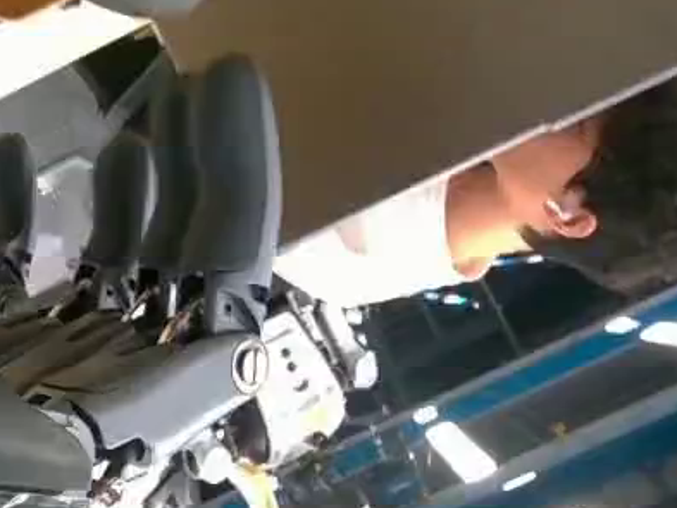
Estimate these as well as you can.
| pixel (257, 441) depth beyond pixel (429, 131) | 172 cm. |
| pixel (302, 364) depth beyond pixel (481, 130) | 178 cm. |
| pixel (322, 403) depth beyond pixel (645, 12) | 177 cm. |
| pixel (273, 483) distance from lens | 215 cm. |
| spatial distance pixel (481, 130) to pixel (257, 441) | 183 cm. |
